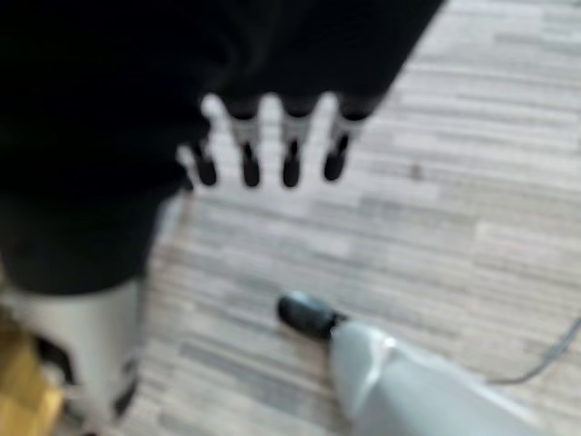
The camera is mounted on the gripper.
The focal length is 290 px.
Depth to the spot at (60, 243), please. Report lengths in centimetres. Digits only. 5.1
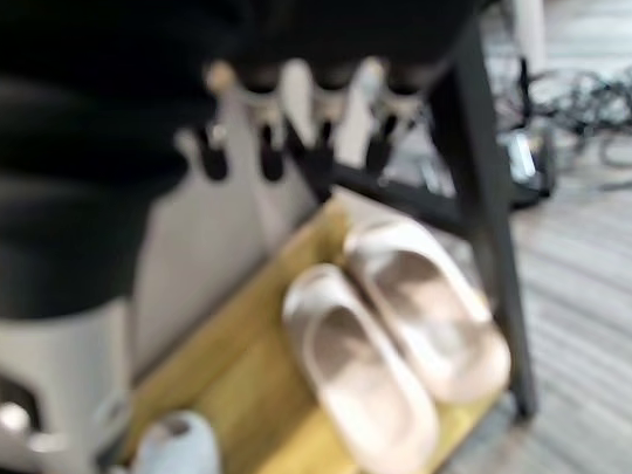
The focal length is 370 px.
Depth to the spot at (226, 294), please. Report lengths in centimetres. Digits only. 47.0
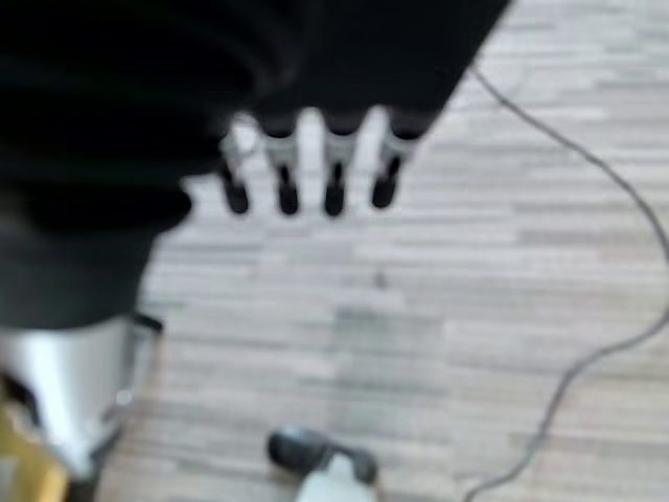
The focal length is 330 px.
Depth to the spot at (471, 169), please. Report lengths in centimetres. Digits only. 67.5
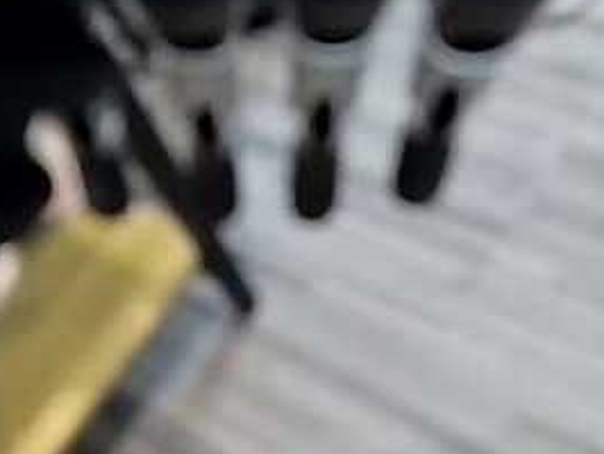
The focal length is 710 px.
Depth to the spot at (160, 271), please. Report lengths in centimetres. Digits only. 60.1
